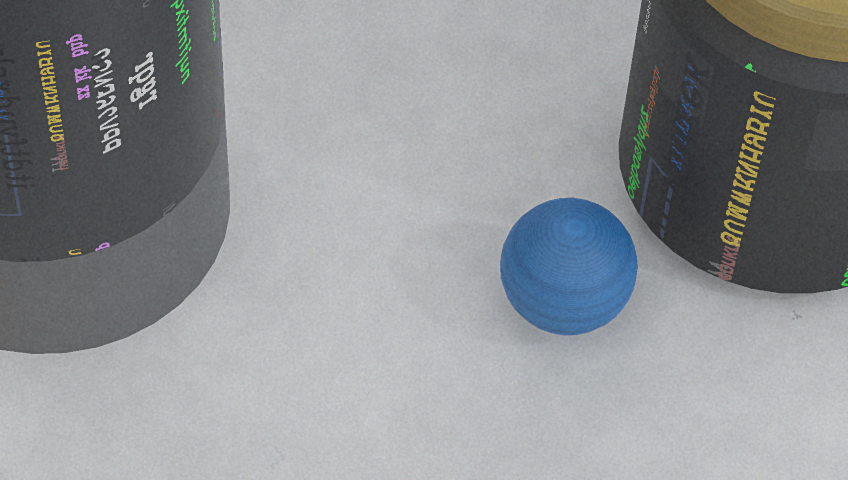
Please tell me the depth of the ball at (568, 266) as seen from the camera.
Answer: Its depth is about 22.5 in.
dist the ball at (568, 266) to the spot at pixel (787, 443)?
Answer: I get 2.7 in.
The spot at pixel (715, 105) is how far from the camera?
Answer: 21.8 in or so.
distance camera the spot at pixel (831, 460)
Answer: Around 22.8 in.
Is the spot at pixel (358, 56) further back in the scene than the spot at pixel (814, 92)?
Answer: yes
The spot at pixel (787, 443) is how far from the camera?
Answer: Around 22.9 in.
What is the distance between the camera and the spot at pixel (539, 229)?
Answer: Looks like 22.7 in.
